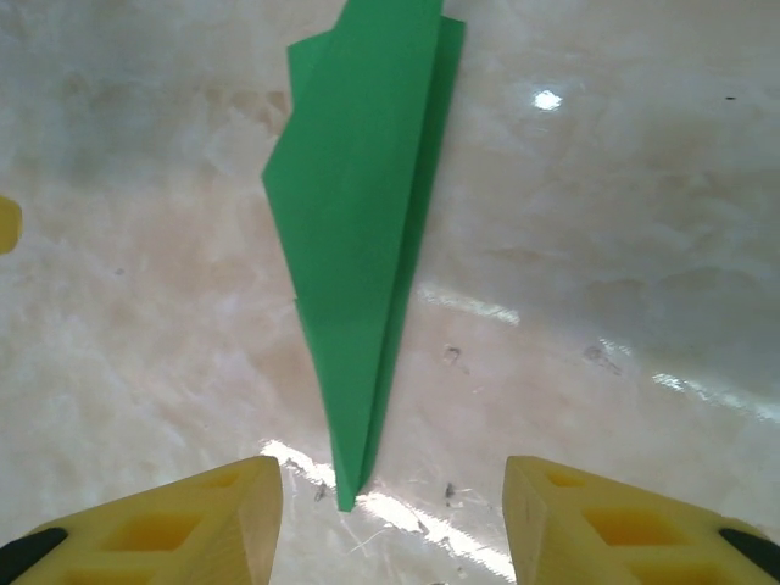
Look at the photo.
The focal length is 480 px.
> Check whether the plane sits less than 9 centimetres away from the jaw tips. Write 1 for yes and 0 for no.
0
